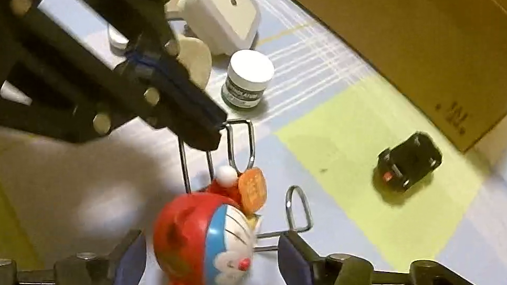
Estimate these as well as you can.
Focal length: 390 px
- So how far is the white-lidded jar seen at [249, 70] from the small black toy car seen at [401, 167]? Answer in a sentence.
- I get 12.6 centimeters.
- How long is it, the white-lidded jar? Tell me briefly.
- Somewhere around 4.2 centimeters.
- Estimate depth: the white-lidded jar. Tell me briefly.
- Depth: 25.7 centimeters.
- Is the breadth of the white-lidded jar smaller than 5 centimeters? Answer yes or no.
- Yes
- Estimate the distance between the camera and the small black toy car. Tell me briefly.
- 25.4 centimeters or so.
